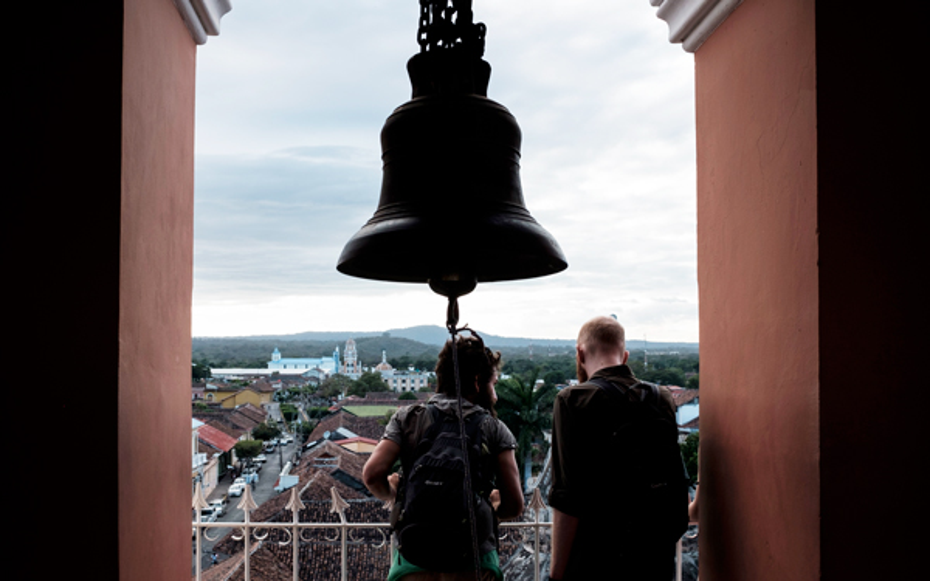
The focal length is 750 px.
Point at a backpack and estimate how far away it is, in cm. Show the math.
Pixel: (444, 498)
Endpoints: (437, 570), (450, 414)
Apparent size = sqrt((450 - 437)^2 + (570 - 414)^2) = 157 px
Physical size: about 51.0 cm
Depth = focal length * physical size / apparent size = 750 * 51.0 / 157 = 243.6 cm
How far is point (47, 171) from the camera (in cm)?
220.4
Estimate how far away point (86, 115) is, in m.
2.206
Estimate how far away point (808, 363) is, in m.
2.209
